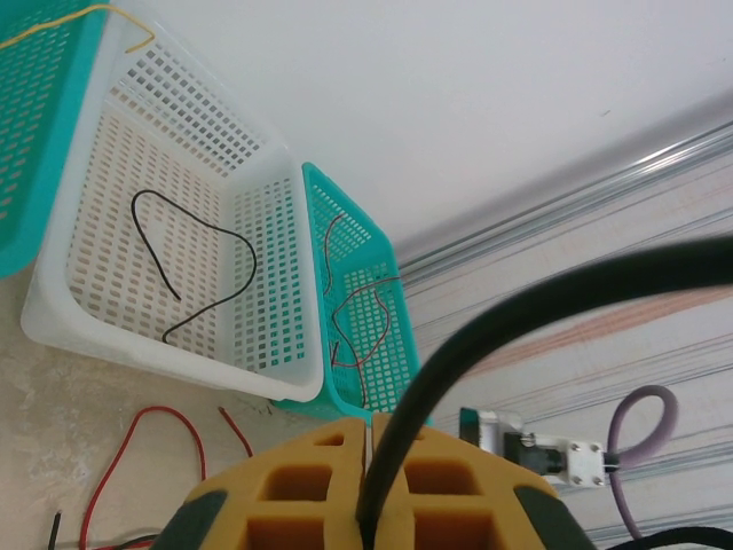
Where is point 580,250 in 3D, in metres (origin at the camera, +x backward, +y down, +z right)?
(-0.832, -0.041, 0.409)

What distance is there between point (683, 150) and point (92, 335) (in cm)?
93.4

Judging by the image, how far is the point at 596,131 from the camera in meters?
0.811

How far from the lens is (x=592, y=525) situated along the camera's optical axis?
0.669 m

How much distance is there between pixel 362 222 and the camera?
0.739m

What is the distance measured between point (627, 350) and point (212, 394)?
65.7 cm

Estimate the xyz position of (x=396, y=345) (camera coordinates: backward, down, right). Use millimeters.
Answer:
(-700, 115, 55)

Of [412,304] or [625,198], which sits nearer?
[625,198]

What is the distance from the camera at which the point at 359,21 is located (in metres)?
0.572

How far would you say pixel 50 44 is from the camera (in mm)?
338

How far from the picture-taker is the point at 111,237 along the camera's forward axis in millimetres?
402

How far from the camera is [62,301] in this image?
0.783 ft

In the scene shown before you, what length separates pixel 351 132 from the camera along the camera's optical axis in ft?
2.378

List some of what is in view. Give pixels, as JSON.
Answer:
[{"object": "black cable", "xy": [573, 290]}]

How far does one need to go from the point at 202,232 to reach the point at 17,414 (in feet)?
0.877

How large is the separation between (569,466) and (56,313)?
267mm

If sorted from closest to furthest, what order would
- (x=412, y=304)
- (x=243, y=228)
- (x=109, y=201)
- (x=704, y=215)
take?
(x=109, y=201), (x=243, y=228), (x=704, y=215), (x=412, y=304)

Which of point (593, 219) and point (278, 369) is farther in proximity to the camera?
point (593, 219)
